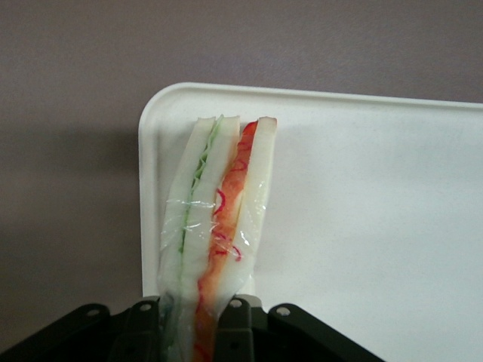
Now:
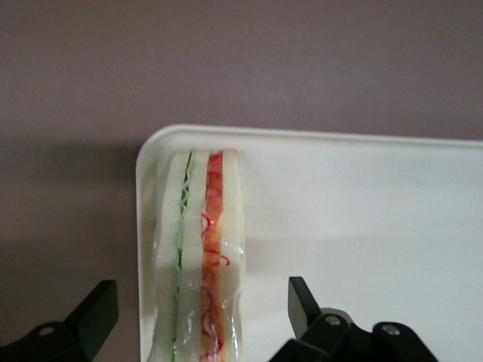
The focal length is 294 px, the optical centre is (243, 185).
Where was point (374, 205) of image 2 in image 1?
[398, 177]
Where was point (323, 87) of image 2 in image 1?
[345, 43]
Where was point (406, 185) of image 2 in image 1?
[434, 155]
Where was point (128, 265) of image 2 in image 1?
[131, 236]
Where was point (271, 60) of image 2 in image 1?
[288, 12]
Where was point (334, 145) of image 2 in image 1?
[356, 109]
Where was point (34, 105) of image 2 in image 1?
[30, 60]
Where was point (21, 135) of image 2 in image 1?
[18, 92]
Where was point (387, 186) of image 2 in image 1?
[413, 157]
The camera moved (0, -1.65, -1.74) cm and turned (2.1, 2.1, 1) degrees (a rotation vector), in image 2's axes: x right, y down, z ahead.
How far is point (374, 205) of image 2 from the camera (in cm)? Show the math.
In image 1: (398, 177)
Lens distortion: small
Corrected for the turn = (398, 177) rotated by (-2.1, -2.1, -1) degrees = (384, 185)
Shift in y = 185 - 205 = -20 px
Pixels from centre = 185 - 185 = 0 px
Depth = (focal length * move down - pixels from centre * move ahead) / shift = (294 * (-1.65) - 0 * (-1.74)) / (-20) = (-485.1 - 0) / (-20) = -485.1 / (-20) = 24.3 cm
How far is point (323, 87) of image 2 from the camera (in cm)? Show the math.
In image 1: (345, 43)
Lens distortion: small
Corrected for the turn = (345, 43) rotated by (-2.1, -2.1, -1) degrees = (329, 56)
Shift in y = 56 - 87 = -31 px
Pixels from centre = 56 - 185 = -129 px
Depth = (focal length * move down - pixels from centre * move ahead) / shift = (294 * (-1.65) - (-129) * (-1.74)) / (-31) = (-485.1 - 224.46) / (-31) = -709.56 / (-31) = 22.9 cm
